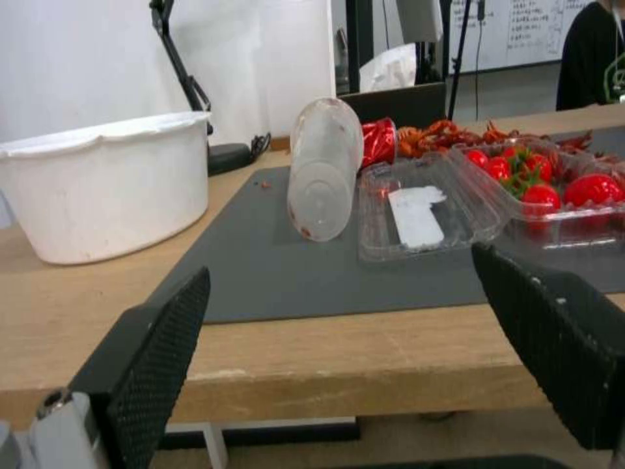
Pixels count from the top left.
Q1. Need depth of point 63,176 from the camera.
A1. 28 centimetres

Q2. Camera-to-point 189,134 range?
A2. 34 centimetres

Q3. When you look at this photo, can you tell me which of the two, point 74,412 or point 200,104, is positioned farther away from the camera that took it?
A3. point 200,104

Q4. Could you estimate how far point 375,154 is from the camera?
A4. 44 centimetres

